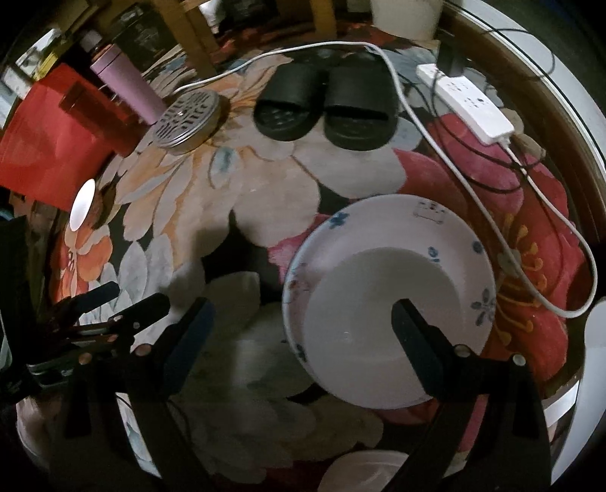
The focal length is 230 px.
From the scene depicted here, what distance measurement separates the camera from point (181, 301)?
0.882 ft

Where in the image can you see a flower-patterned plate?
(390, 242)

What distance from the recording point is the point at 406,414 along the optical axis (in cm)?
18.2

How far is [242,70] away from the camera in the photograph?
38.6 centimetres

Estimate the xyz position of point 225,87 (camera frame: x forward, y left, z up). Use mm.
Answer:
(377, 148, 309)

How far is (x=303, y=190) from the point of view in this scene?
0.28 meters

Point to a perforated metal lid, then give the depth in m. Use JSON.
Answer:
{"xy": [186, 121], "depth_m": 0.315}

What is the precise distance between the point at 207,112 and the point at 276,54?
237mm

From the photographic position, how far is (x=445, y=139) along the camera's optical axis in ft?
0.86

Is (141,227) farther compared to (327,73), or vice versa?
(141,227)

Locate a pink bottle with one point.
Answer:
(125, 87)

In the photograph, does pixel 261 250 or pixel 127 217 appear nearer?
pixel 261 250

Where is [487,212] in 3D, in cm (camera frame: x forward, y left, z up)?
(21.6, -23.1, 3.5)

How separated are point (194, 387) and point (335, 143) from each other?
1.205 ft

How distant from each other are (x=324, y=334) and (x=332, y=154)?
0.732 feet

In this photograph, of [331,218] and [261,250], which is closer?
[331,218]

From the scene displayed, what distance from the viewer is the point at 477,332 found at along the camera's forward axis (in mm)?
148

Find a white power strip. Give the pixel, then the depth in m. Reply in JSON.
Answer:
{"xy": [470, 102], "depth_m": 0.240}

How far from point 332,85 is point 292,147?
105 mm

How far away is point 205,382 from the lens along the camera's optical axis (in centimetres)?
23.4

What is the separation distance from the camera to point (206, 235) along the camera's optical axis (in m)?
0.29
